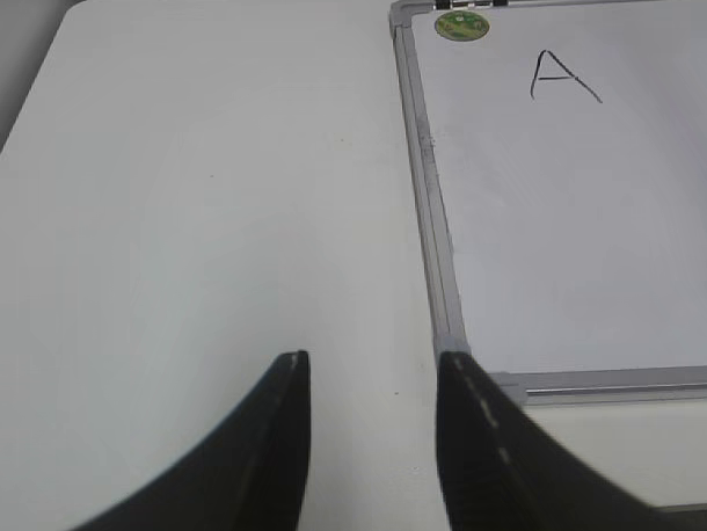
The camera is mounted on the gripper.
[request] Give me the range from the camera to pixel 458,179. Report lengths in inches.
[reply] That's 18.1 in.
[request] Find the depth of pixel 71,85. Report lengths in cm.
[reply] Roughly 55.0 cm.
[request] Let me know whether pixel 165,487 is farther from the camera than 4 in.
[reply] No
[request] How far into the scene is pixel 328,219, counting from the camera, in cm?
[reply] 44.4 cm.
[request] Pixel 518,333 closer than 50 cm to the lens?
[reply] Yes
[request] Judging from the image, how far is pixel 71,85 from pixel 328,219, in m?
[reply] Somewhere around 0.308 m.
